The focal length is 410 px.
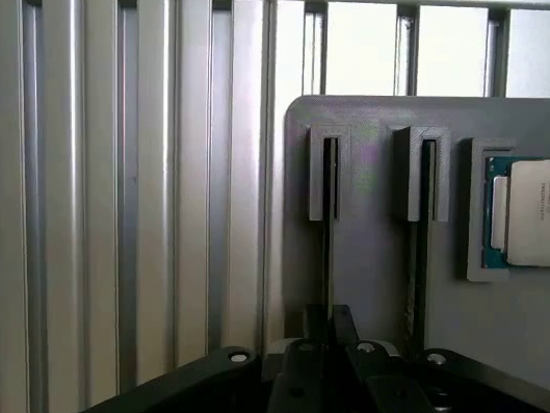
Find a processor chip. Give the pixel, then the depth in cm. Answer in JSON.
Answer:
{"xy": [549, 208], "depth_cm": 15.3}

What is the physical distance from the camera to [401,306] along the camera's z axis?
17.2cm

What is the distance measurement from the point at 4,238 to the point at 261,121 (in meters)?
0.123

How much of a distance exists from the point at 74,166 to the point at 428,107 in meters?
0.153

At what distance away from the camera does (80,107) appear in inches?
7.03

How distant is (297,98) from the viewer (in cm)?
16.8

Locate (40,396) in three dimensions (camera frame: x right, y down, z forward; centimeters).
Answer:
(-10.5, 8.5, 18.7)

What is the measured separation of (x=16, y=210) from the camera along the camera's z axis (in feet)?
0.595

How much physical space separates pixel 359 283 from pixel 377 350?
0.205 feet

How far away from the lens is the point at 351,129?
0.550ft

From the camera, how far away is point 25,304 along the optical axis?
0.184 m

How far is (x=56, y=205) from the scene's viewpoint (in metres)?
0.181

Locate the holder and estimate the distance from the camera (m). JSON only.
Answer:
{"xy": [377, 123], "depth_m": 0.167}

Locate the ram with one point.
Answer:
[326, 259]

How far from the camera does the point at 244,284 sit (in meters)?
0.180

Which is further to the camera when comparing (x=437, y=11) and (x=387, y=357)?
(x=437, y=11)

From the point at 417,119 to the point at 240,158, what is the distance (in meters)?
0.076

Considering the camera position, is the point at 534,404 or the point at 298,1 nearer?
the point at 534,404

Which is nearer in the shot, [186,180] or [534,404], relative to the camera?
[534,404]

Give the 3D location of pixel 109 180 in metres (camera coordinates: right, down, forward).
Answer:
(-0.071, -0.011, 0.180)
